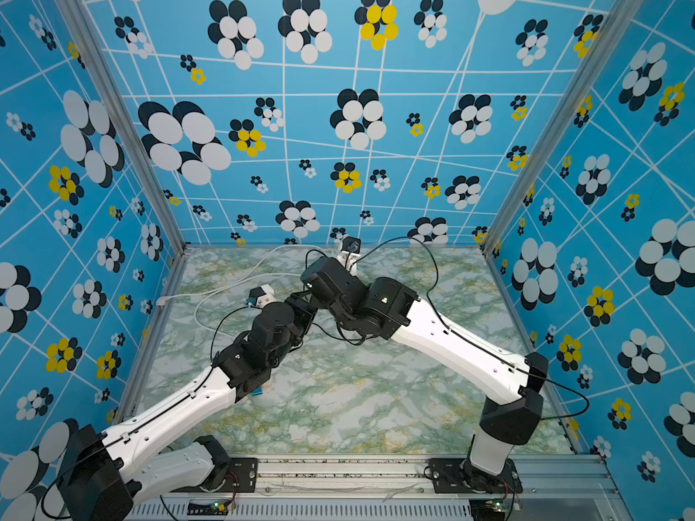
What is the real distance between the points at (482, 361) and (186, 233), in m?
1.103
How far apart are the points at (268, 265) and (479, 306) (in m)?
0.733
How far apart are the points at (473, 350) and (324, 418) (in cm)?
51.6
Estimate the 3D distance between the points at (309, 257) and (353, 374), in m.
0.475
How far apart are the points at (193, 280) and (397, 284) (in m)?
0.849
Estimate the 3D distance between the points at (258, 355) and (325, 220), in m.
0.730
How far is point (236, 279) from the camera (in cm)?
112.8
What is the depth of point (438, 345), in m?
0.448
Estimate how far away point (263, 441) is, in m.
0.804
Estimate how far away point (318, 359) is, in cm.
94.3
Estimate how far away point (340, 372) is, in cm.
91.6
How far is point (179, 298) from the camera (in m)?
1.081
